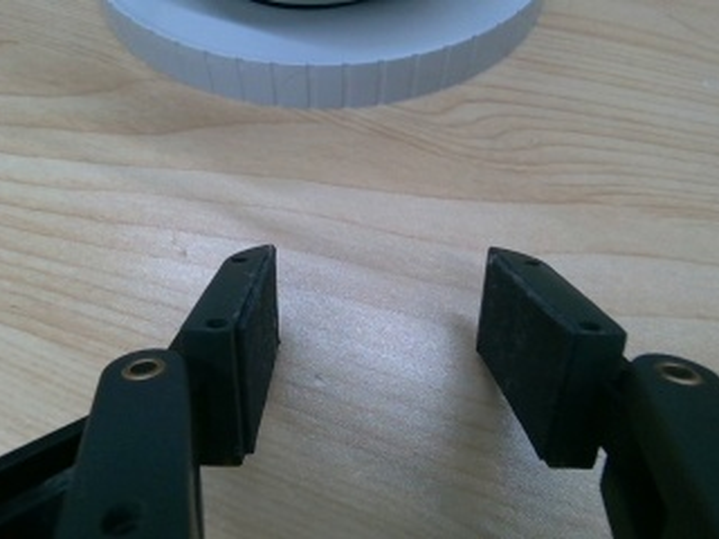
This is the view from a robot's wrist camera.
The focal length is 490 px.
**Question:** Is it the case that pixel <385, 180> is closer to the camera than pixel <596, 320>?
**Answer:** no

**Question:** From the camera, how far is pixel <313, 106>?
**Answer:** about 14.5 centimeters

**Question:** Give the depth of pixel <538, 194> relative to the camera.
**Answer:** about 13.3 centimeters

**Question:** whether pixel <443, 504> is farther from the viewer than pixel <106, 245>
**Answer:** no

**Question:** How far is it from pixel <443, 504> over to pixel <385, 180>?
**Answer:** about 8.0 centimeters

